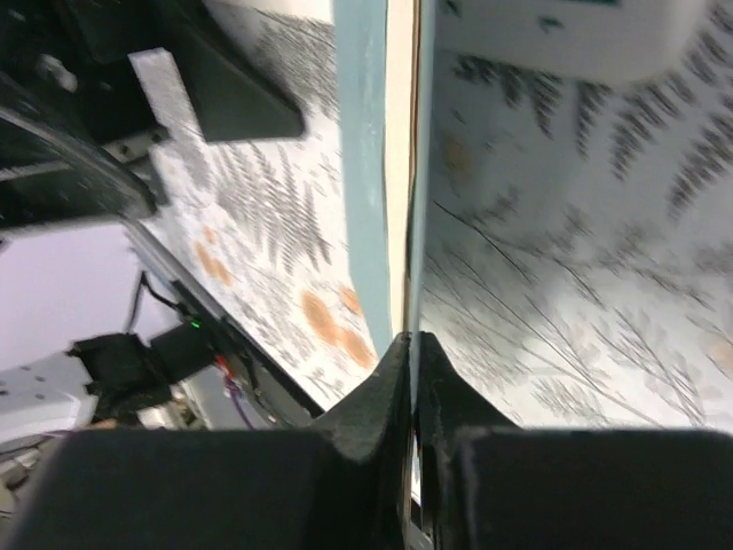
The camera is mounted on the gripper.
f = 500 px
Taking depth into account, the point at 104,81 and the point at 577,327 are 25.4 centimetres apart.
In this image, the depth of the point at 561,64 is roughly 12.9 centimetres.
Comparing the point at 533,236 with the point at 104,81, the nearer to the camera is the point at 533,236.
In this photo, of the point at 715,385 and the point at 522,399, the one closer to the camera is the point at 715,385.
The point at 604,166 and the point at 577,327 differ in depth, and the closer of them is the point at 604,166.
